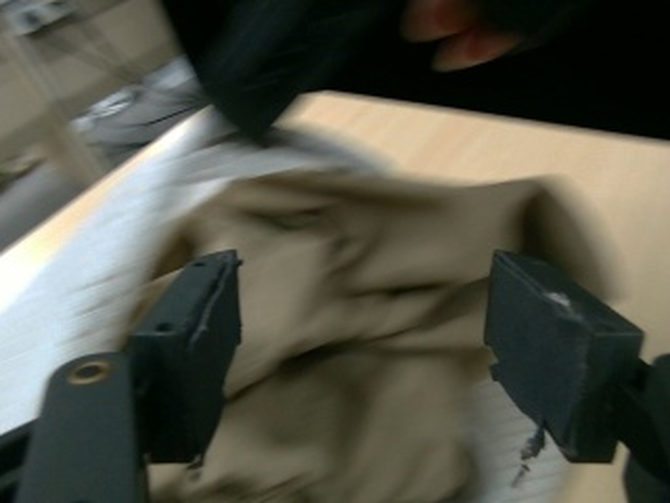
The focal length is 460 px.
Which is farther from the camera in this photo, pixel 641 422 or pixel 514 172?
pixel 514 172

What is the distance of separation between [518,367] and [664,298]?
25.1 cm

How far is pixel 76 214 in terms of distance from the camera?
45.2 cm

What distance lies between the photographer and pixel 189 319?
0.237 feet

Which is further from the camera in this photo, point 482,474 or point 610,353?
point 482,474

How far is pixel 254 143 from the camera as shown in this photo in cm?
12.2

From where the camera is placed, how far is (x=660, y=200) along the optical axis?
1.095ft

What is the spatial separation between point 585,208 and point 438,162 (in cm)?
12.6

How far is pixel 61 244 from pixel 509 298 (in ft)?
1.444

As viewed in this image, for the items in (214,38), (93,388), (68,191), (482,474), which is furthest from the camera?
(68,191)

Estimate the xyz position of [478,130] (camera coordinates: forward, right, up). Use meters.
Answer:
(0.434, 0.136, 0.115)

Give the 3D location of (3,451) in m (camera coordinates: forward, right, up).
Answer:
(0.061, -0.045, -0.027)

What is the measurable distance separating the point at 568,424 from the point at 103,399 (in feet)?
0.223

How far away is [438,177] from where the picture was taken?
1.290ft

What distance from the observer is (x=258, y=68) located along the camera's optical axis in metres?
0.112

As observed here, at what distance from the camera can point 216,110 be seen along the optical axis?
11.7cm

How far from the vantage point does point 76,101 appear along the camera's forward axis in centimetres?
141.0
